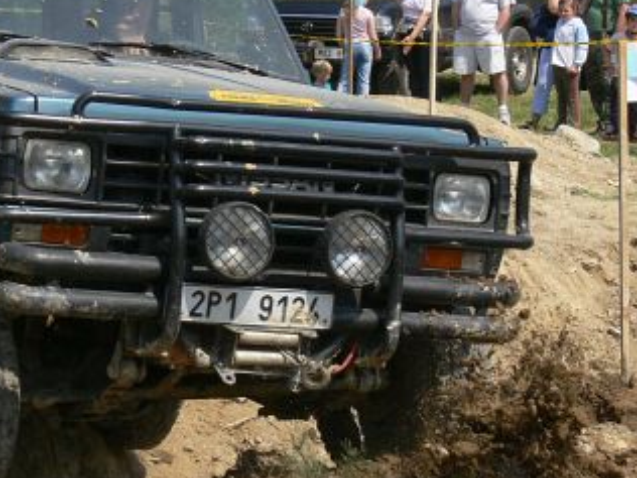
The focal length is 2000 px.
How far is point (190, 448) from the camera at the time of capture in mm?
9059

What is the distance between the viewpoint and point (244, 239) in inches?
251

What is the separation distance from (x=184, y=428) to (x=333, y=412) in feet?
4.95

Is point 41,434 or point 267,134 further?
point 41,434

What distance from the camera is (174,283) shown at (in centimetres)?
635

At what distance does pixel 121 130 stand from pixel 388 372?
179cm

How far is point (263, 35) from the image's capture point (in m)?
8.40

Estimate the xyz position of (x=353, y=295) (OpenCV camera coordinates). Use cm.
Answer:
(12, 19, 672)

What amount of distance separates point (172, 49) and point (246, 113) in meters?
1.39

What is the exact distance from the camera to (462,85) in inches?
765

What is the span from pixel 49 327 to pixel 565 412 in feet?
6.16

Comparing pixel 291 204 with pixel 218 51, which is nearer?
pixel 291 204

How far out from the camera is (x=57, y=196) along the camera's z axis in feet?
20.9

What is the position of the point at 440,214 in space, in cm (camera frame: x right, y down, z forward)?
(43, -9, 702)

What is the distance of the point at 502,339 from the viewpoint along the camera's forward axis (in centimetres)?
713

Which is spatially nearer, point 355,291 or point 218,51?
point 355,291

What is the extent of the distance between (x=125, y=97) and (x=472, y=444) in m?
1.86

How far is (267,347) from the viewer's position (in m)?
6.64

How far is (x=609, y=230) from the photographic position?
45.8ft

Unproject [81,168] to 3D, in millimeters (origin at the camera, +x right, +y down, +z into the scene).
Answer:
(-760, -226, 6392)

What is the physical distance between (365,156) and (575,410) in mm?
1315
